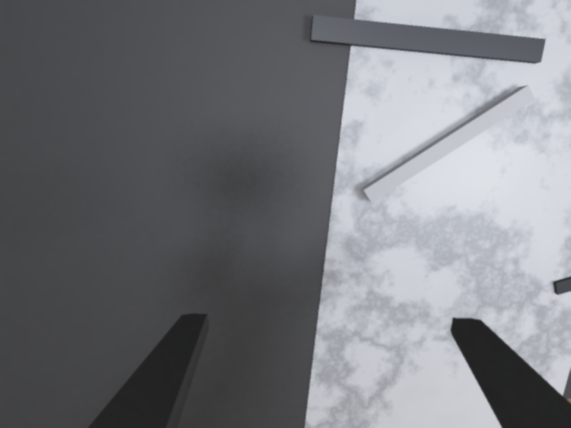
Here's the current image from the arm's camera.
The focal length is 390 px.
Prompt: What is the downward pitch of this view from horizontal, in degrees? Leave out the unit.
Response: 77

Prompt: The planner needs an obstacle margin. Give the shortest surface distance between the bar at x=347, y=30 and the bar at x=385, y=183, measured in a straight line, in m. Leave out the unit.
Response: 0.017

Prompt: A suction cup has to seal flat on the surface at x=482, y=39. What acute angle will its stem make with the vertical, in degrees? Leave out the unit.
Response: 0

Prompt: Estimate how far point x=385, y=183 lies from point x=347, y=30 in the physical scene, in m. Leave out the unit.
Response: 0.115

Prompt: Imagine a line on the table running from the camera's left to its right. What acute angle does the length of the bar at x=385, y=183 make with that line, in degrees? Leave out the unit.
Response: 33

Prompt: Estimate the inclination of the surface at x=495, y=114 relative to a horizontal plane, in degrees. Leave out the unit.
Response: 0

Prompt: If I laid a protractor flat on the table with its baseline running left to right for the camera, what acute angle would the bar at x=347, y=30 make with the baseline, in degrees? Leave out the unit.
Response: 5

